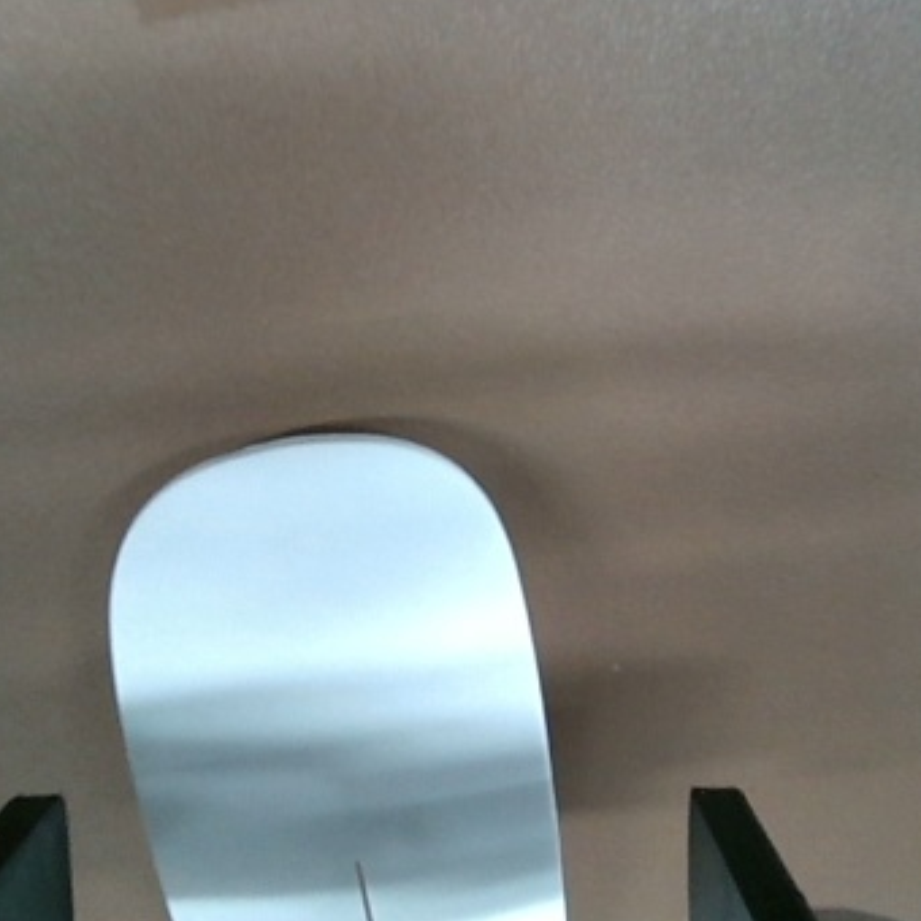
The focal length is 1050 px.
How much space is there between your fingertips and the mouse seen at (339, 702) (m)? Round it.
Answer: About 0.03 m
